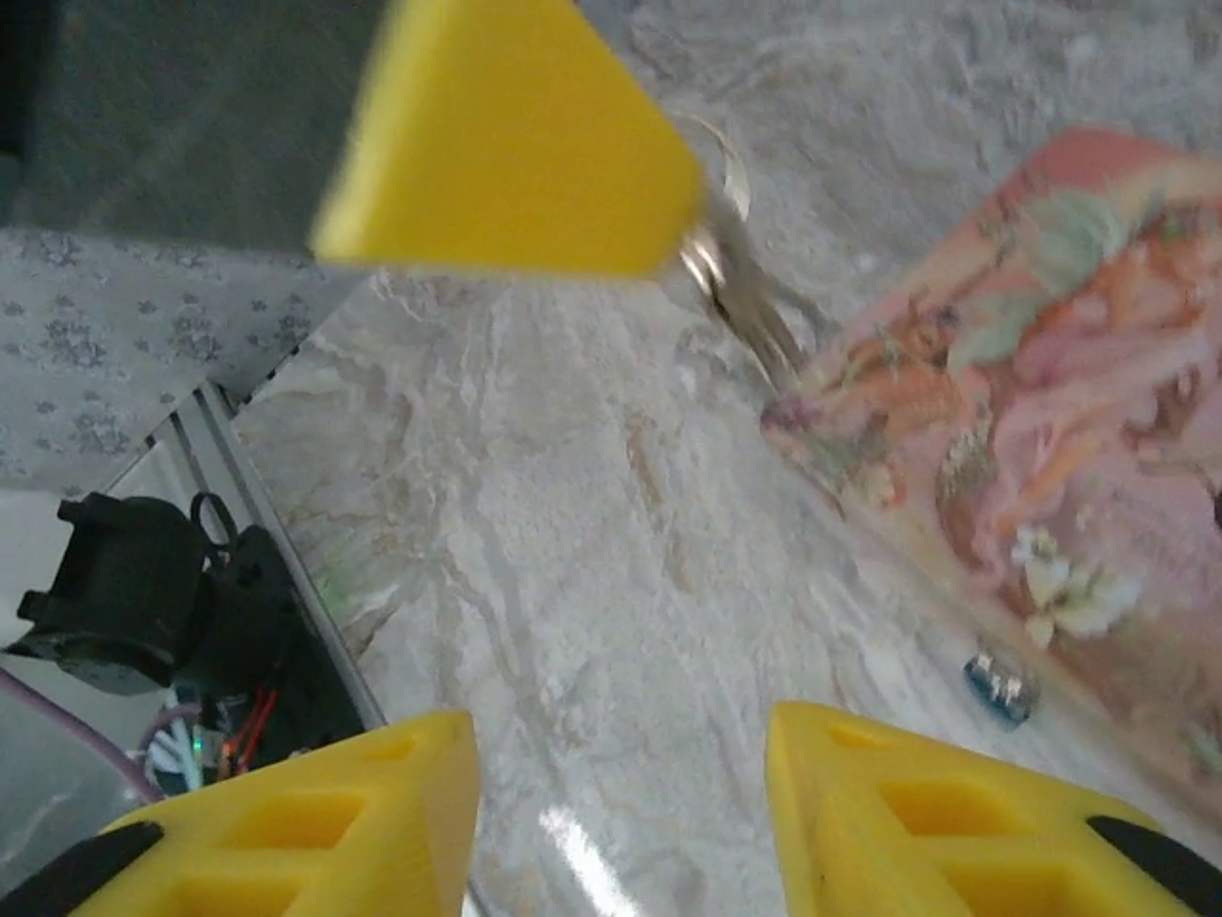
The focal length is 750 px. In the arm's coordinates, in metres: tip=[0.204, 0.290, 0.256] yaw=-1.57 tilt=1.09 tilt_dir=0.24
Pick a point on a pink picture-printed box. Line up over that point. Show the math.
Pink picture-printed box: pixel (1012, 419)
Going straight down, the gripper lands at: (897, 880)
Gap right in the picture ≈ 0.078 m
Gap up in the picture ≈ 0.124 m
Picture right, in the arm's axes = (cos(yaw), sin(yaw)) = (cos(-1.57), sin(-1.57)) = (0.001, -1.000)
Picture up, in the arm's axes = (-sin(yaw), cos(yaw)) = (1.000, 0.001)
Move = gap right × picture right + gap up × picture up = 0.078 × (0.001, -1.000) + 0.124 × (1.000, 0.001) = (0.124, -0.078) m
New position = tip + move = (0.204, 0.290) + (0.124, -0.078) = (0.328, 0.212) m
Length of the move = √(0.124² + (-0.078)²) = 0.146 m
Already lined up (within 0.02 m)? 0.146 ≥ 0.02, so no
